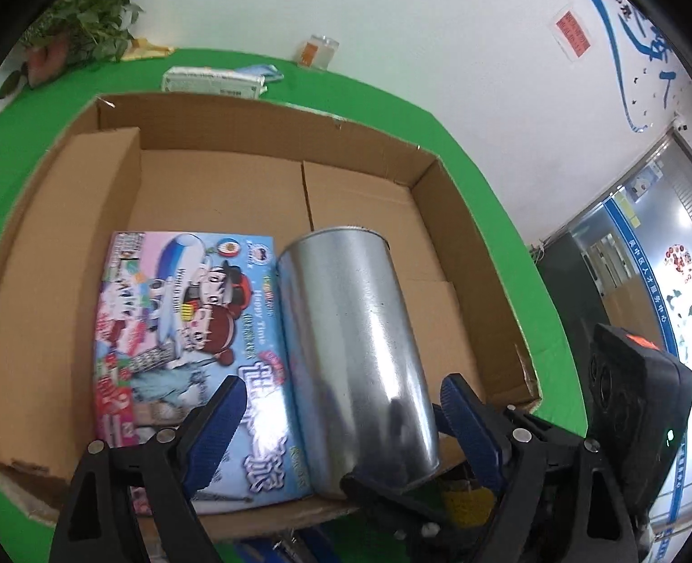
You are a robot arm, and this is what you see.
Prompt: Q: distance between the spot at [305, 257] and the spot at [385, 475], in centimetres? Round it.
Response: 14 cm

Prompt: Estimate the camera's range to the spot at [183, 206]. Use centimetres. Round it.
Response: 22 cm

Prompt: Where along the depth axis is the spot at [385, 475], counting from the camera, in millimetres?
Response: 124 mm

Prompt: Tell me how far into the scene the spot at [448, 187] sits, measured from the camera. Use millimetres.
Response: 350 mm

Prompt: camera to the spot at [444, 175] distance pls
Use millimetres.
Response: 353 mm

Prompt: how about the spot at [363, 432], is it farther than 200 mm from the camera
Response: no

